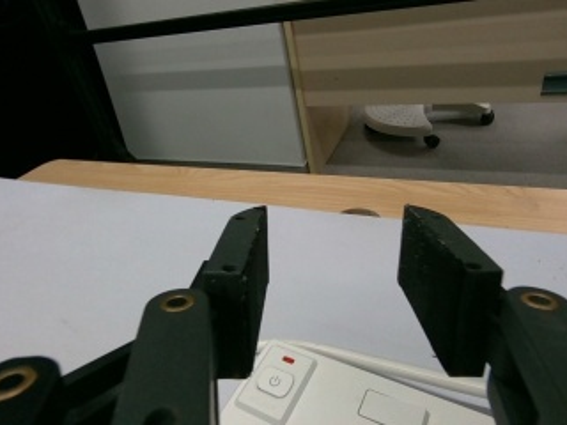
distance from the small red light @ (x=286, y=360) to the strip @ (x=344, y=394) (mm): 36
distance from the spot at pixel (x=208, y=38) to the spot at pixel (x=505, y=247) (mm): 1346
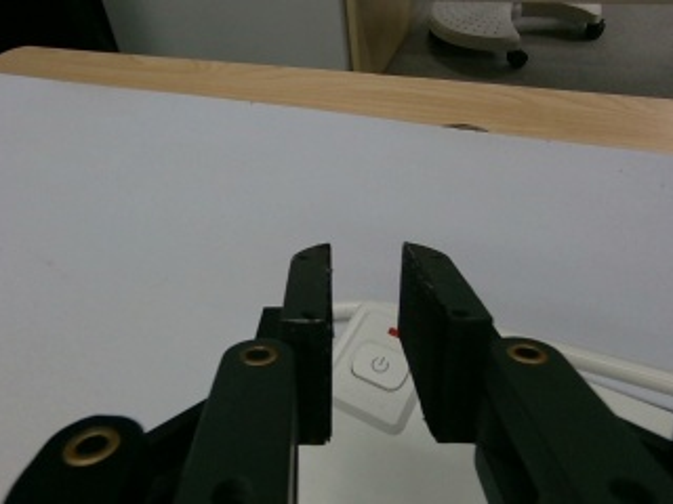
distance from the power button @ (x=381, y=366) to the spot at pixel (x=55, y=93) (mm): 387
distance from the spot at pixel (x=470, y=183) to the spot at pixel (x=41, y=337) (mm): 225
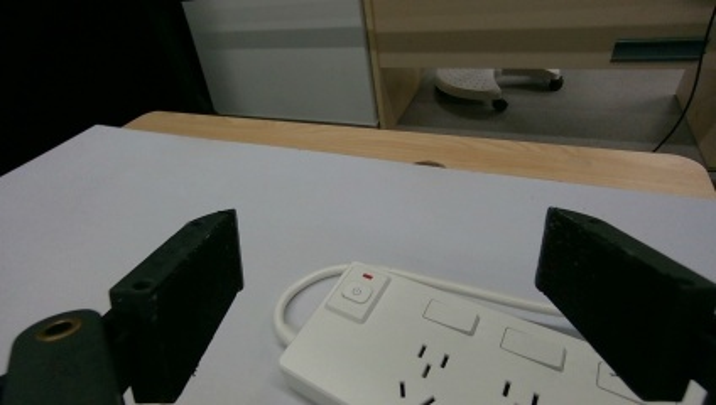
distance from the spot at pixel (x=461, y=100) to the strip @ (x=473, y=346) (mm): 1865
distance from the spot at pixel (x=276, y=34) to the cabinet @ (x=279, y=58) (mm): 93
